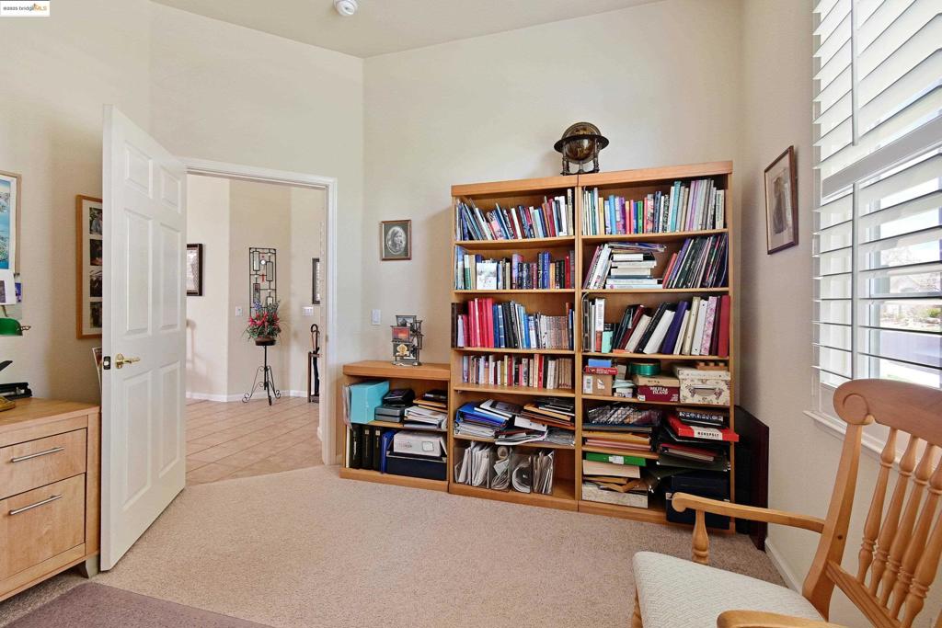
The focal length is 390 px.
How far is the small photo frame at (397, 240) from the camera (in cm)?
285.5
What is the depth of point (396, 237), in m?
2.845
